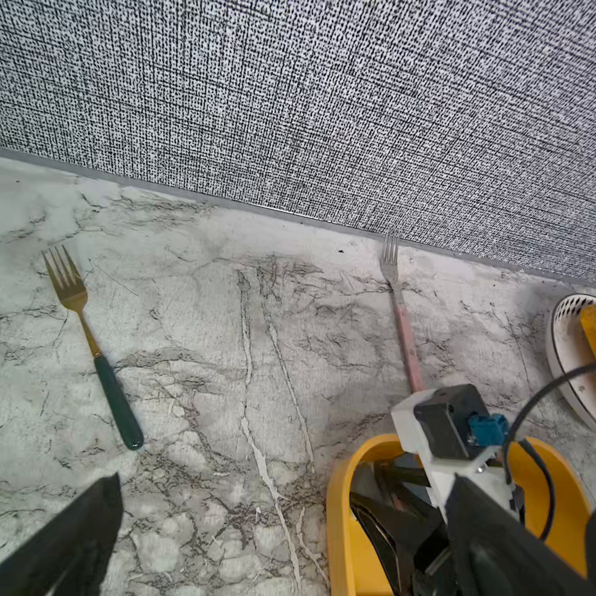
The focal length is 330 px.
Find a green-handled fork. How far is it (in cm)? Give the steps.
Pixel: (65, 278)
Edge pixels: (54, 248), (136, 449)
Size in the image = √((136 − 54)² + (449 − 248)²) = 217 px
Physical size ≈ 19.8 cm
Depth = focal length × physical size ÷ size in the image = 330 × 19.8 ÷ 217 = 30.1 cm
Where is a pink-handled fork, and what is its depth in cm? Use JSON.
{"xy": [390, 247], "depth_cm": 44.6}
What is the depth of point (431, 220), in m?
0.468
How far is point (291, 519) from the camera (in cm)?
28.6
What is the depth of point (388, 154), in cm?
39.0
